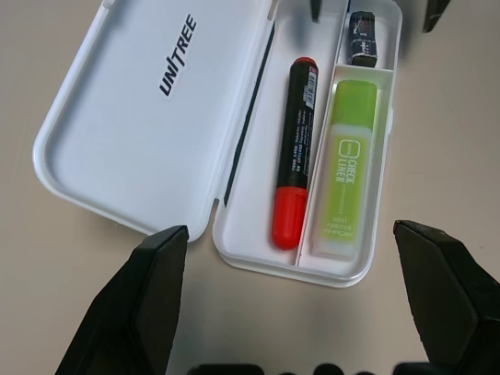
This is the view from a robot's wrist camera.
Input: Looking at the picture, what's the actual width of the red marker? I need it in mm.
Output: 17mm
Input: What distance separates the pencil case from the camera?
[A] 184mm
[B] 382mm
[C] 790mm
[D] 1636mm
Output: [A]
